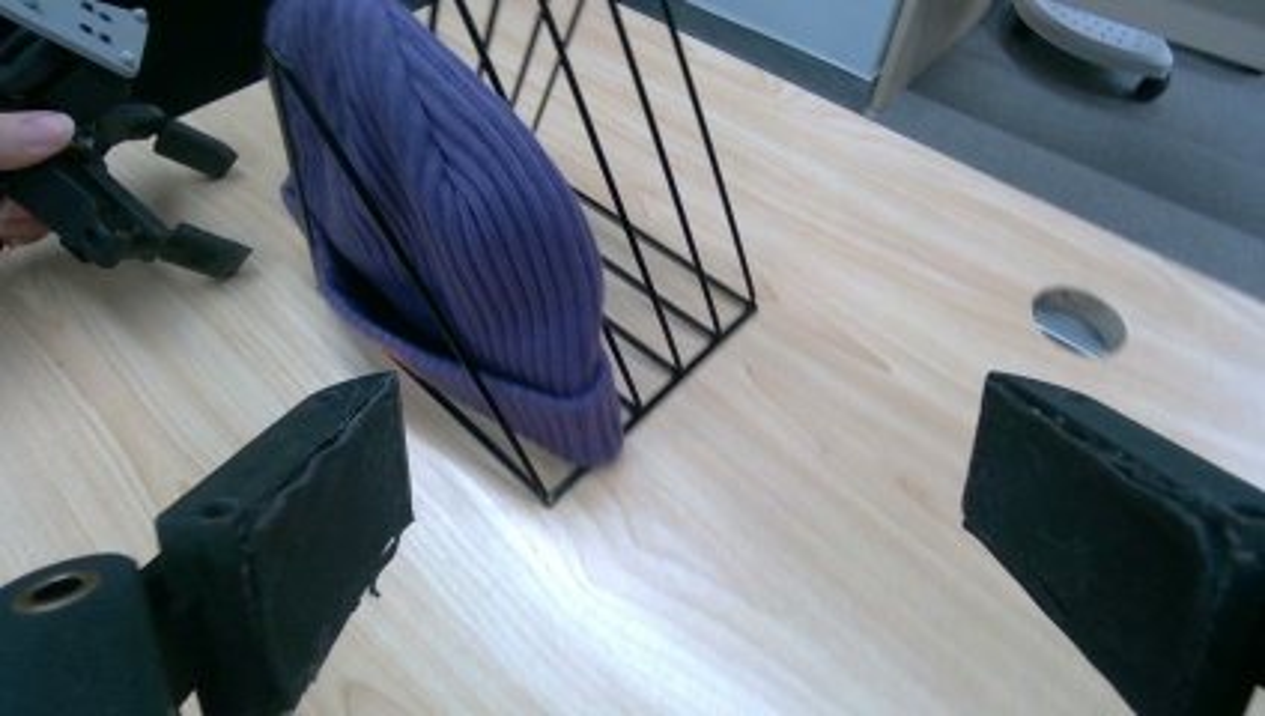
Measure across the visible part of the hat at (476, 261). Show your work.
Physical span ≈ 17.9 cm
Opposite edges: (265, 50), (620, 405)
Apparent span = sqrt((620 - 265)^2 + (405 - 50)^2) = 502 px
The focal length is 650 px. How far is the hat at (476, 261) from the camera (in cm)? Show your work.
Depth = focal length * physical span / apparent span = 650 * 17.9 / 502 = 23.2 cm
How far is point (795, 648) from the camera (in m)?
0.259
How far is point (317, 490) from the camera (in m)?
0.067
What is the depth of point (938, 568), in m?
0.278
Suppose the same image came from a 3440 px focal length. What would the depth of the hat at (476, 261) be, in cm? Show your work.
Depth = focal length * physical span / apparent span = 3440 * 17.9 / 502 = 122.7 cm
